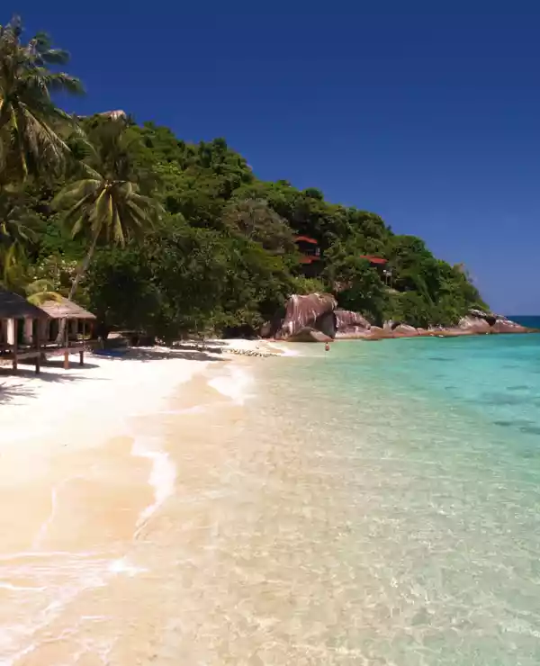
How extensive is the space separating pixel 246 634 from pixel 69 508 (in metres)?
2.35

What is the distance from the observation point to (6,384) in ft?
38.3

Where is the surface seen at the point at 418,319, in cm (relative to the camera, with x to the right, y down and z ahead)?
(1390, -131, 5475)

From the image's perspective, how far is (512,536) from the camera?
5.06 metres

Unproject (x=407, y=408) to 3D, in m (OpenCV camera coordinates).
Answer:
(2.78, 1.52, 11.83)

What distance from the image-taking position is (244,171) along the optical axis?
55.8 meters

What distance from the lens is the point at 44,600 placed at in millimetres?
3570

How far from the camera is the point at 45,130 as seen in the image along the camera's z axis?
12.3 meters

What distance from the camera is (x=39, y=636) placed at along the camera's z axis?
10.5 feet

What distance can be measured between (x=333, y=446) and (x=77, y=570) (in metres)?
4.72

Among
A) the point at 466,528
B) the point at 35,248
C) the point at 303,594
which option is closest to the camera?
the point at 303,594

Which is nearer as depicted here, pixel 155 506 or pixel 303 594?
pixel 303 594

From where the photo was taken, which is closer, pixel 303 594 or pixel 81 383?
pixel 303 594

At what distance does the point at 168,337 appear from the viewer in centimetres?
2278

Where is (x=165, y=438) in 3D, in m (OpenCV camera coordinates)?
(-1.43, 1.45, 7.97)

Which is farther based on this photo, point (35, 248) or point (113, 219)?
point (35, 248)

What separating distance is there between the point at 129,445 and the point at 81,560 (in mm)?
3290

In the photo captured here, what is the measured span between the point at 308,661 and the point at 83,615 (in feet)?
4.43

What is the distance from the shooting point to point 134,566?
4145 mm

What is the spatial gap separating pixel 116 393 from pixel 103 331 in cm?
1193

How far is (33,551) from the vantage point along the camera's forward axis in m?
4.22

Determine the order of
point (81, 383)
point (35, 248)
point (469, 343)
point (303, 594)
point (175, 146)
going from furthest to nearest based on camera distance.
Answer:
1. point (175, 146)
2. point (469, 343)
3. point (35, 248)
4. point (81, 383)
5. point (303, 594)

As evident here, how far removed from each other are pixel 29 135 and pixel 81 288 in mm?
12023
